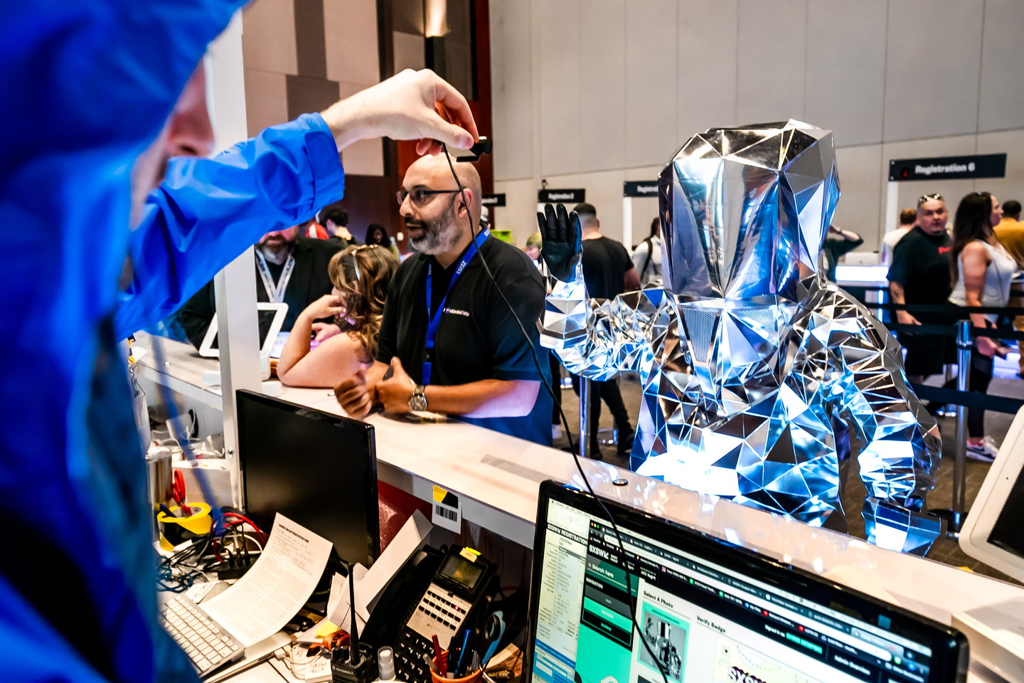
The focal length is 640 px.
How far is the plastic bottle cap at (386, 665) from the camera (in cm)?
116.6
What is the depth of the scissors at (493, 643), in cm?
118.5
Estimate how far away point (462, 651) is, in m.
1.138
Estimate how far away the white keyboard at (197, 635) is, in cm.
130.5
